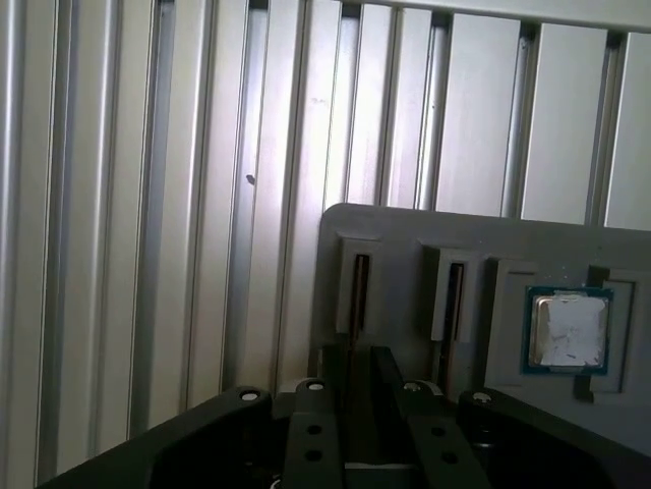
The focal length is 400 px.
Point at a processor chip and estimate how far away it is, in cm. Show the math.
Position in the image: (566, 321)
Opposite edges: (566, 373), (568, 289)
Apparent span = √((568 - 566)² + (373 - 289)²) = 84 px
Actual span ≈ 3.5 cm
Distance from the camera = focal length × actual span / apparent span = 400 × 3.5 / 84 = 16.7 cm
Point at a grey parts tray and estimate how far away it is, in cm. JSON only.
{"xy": [417, 250], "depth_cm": 16.9}
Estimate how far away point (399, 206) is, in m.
0.176
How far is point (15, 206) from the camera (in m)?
0.173
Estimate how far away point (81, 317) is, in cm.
17.7
